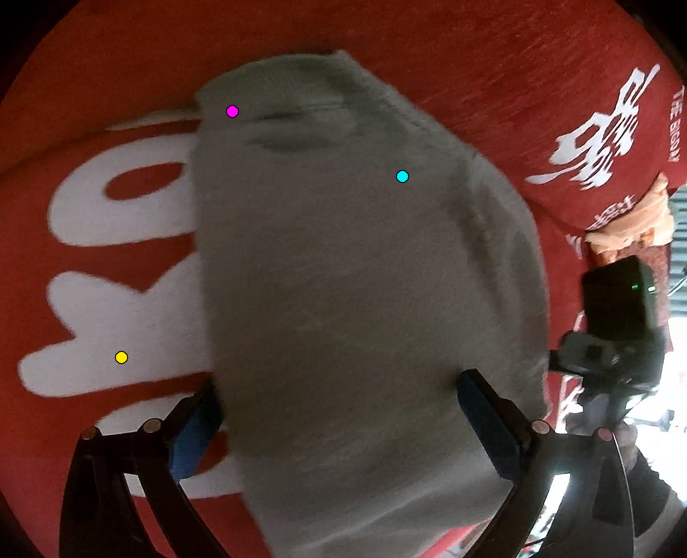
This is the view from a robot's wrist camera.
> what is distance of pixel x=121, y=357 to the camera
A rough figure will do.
Approximately 89 mm.
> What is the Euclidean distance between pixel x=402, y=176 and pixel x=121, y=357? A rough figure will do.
Approximately 178 mm.
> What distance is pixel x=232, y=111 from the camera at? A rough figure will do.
Approximately 107 mm.
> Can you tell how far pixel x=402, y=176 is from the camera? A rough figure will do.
Approximately 142 mm.
